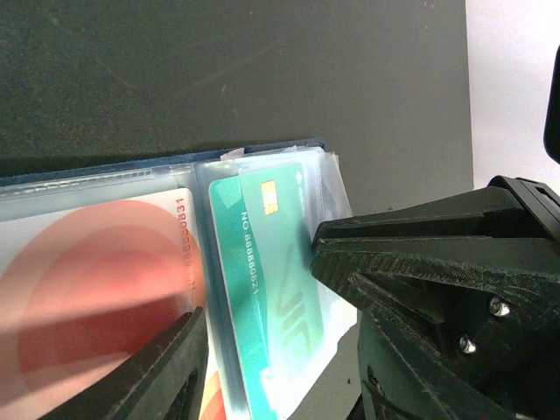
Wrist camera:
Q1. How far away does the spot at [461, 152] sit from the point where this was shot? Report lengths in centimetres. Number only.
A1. 48.4

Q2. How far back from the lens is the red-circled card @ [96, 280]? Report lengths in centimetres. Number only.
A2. 7.5

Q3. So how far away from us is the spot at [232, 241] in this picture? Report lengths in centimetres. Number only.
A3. 10.6

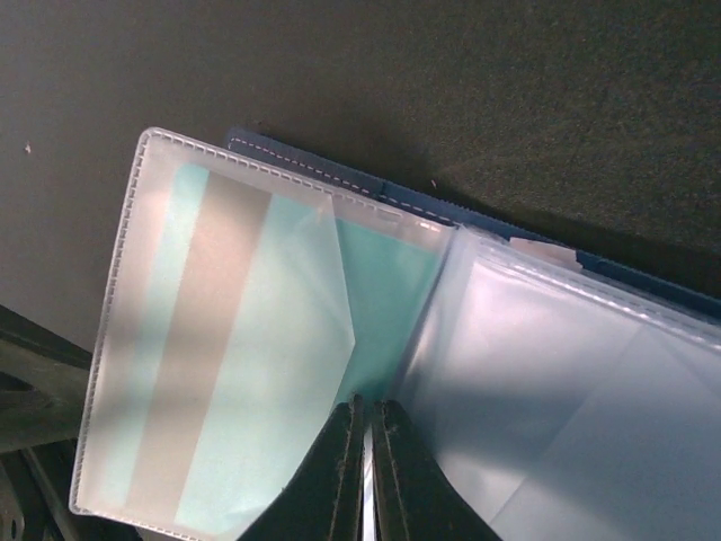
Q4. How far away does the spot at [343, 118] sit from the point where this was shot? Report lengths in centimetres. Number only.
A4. 10.8

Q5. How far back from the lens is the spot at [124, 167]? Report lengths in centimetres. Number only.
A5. 17.5

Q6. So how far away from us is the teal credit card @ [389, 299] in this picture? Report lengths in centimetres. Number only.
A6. 8.6

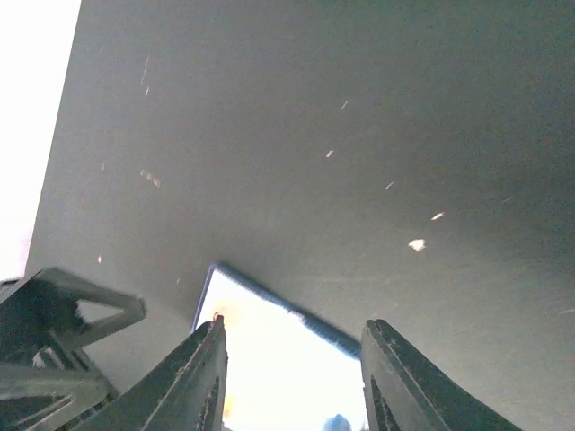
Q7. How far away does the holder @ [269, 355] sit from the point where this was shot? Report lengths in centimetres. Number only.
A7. 22.9

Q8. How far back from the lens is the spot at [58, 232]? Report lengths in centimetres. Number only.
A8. 50.2

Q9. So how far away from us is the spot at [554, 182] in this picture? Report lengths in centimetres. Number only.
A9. 15.3

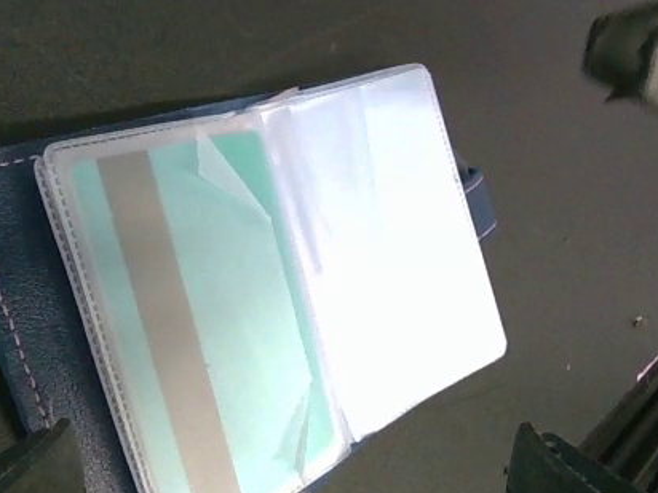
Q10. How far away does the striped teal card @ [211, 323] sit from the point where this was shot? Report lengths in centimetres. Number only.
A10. 13.8

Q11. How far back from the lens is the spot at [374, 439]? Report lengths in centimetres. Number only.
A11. 19.0

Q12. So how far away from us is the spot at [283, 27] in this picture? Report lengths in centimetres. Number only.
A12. 18.1

